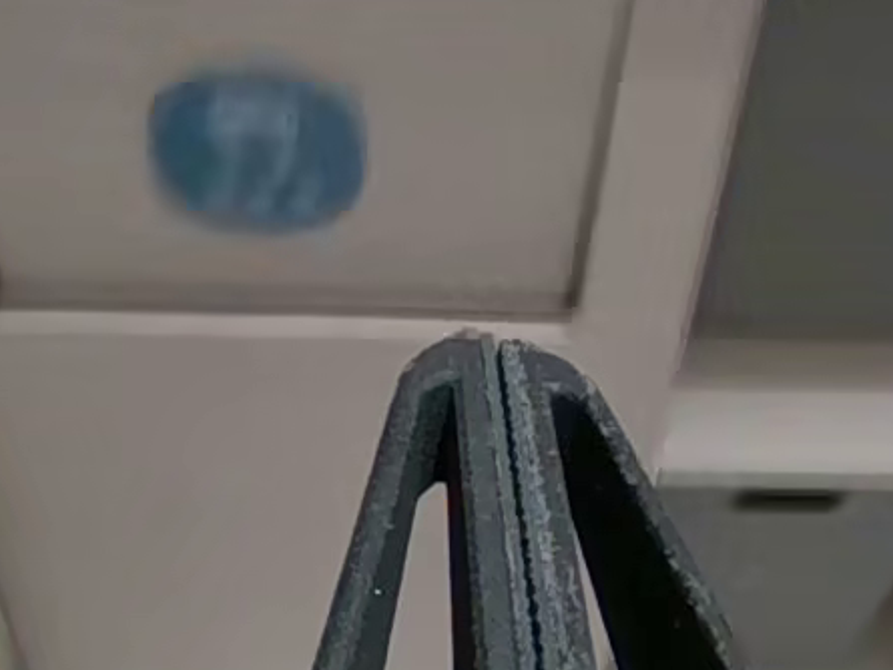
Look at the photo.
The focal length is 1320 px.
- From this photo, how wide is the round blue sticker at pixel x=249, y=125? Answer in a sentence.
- In reality, the round blue sticker at pixel x=249, y=125 is 0.099 metres wide.
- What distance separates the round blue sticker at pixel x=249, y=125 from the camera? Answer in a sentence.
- In this image, the depth of the round blue sticker at pixel x=249, y=125 is roughly 0.596 metres.
